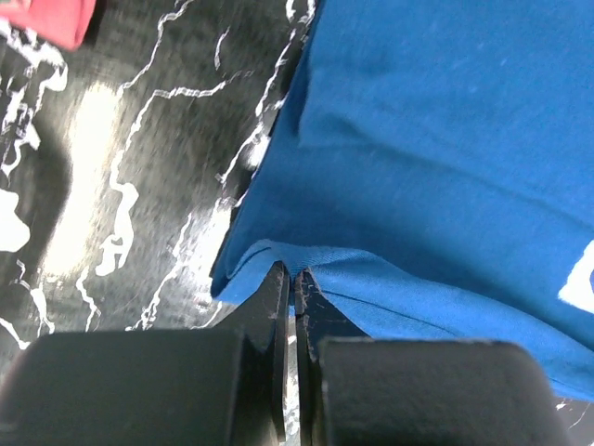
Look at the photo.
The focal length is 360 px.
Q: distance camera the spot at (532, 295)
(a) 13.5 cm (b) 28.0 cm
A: b
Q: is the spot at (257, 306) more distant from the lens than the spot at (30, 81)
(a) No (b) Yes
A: a
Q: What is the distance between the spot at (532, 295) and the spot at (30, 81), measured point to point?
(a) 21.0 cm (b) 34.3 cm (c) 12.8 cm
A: b
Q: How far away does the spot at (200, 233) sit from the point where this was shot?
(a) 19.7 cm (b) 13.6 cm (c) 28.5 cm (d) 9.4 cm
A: a
